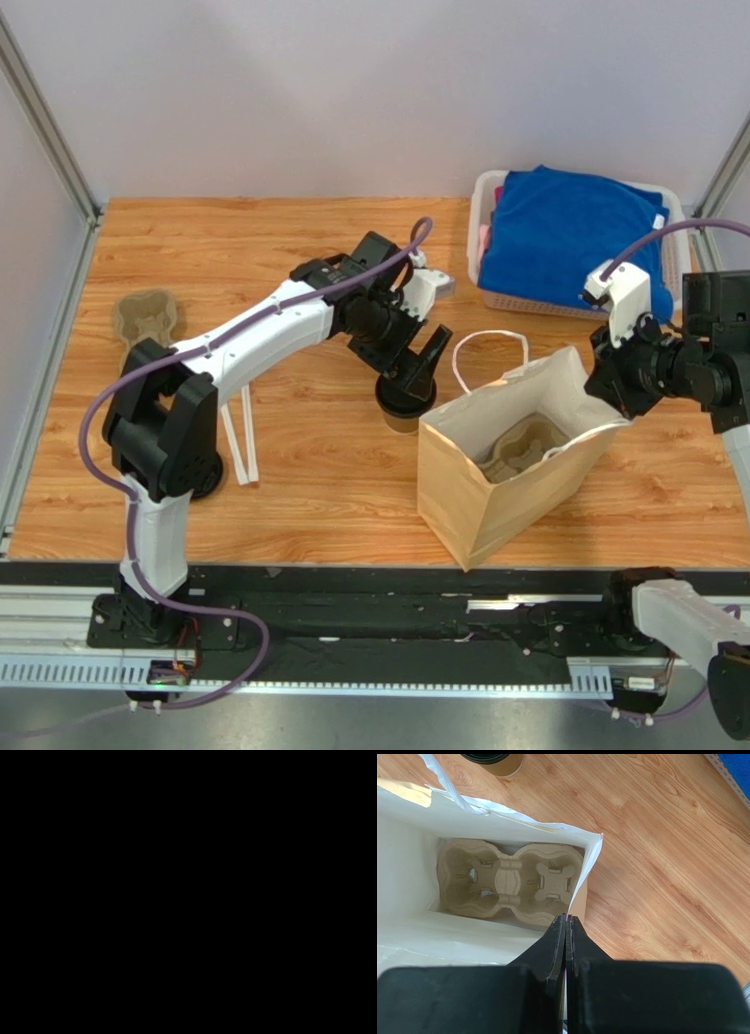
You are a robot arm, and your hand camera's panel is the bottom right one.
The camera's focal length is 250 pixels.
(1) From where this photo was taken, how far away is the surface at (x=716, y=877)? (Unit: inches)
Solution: Approx. 15.3 in
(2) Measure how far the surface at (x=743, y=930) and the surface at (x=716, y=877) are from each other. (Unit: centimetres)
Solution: Approx. 9.6 cm
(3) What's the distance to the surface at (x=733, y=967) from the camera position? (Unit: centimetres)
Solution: Approx. 40.2 cm
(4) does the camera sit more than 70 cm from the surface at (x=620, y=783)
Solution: No
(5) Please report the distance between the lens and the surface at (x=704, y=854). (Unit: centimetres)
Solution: Approx. 38.7 cm
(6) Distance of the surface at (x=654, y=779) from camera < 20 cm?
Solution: No
